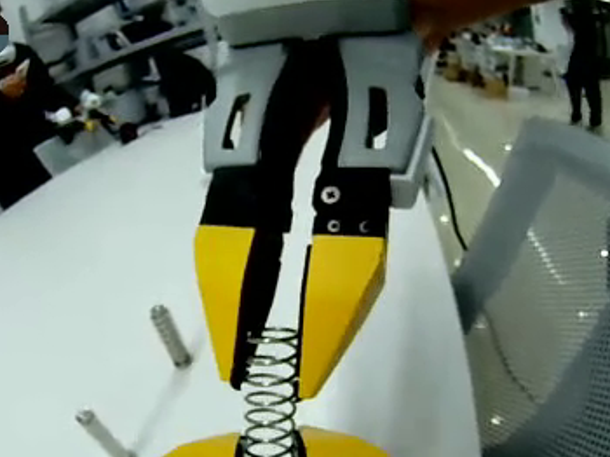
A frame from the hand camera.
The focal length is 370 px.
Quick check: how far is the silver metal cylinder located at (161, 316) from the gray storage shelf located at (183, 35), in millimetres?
Going straight from the silver metal cylinder located at (161, 316) to the gray storage shelf located at (183, 35) covers 2258 mm.
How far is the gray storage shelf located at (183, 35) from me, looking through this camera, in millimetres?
From the viewpoint of this photo, the gray storage shelf located at (183, 35) is 1964 mm away.
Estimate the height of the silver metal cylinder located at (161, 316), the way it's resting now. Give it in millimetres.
As it sits, the silver metal cylinder located at (161, 316) is 55 mm tall.
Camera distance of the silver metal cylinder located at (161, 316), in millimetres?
Relative to the camera, the silver metal cylinder located at (161, 316) sits at a depth of 262 mm.
